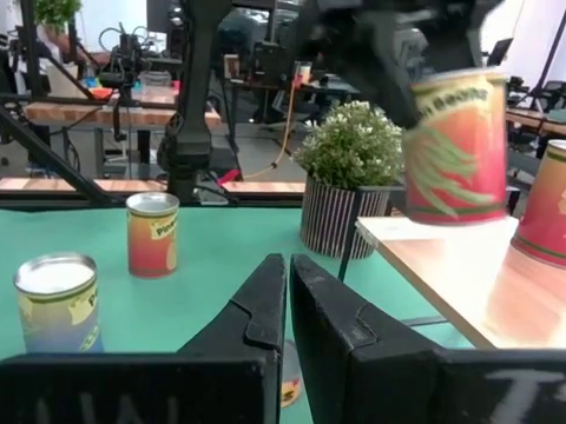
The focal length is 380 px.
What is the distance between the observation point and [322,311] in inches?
2.87

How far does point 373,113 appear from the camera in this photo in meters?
0.57

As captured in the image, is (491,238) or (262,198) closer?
(491,238)

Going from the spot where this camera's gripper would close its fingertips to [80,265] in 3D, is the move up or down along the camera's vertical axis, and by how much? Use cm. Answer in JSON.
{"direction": "down", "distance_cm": 3.1}

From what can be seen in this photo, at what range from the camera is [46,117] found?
4.897 ft

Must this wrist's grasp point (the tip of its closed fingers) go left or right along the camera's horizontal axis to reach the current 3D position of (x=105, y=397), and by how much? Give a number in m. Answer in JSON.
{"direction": "left", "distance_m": 0.021}

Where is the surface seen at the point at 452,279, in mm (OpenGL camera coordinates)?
(131, -53, -306)

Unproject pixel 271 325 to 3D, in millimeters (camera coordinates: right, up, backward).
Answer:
(-2, -20, -66)

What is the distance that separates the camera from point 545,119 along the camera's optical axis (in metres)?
3.28

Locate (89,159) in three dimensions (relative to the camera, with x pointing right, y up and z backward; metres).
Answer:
(-1.226, 0.332, -2.347)

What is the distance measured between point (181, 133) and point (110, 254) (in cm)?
22.7

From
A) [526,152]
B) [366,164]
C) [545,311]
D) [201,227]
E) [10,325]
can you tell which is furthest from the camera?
[526,152]

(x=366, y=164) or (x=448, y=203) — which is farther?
(x=366, y=164)

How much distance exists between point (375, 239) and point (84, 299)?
0.26 m

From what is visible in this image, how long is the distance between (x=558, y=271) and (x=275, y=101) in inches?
173.28

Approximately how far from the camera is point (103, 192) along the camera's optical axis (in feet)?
2.15

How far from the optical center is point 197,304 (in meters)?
0.46

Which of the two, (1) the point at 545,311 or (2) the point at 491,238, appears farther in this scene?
(2) the point at 491,238

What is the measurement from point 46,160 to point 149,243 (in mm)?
271

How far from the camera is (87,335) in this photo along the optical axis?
336 millimetres

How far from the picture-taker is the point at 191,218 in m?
0.67

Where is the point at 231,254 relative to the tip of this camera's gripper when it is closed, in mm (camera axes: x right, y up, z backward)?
(-82, -47, -472)

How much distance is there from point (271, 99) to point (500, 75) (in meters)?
4.48

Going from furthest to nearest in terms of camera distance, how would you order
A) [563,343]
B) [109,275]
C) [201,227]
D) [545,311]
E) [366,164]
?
[201,227]
[366,164]
[109,275]
[545,311]
[563,343]

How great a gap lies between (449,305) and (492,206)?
0.07 meters

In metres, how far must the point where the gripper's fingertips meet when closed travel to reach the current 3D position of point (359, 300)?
0.03

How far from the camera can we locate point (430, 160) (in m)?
0.27
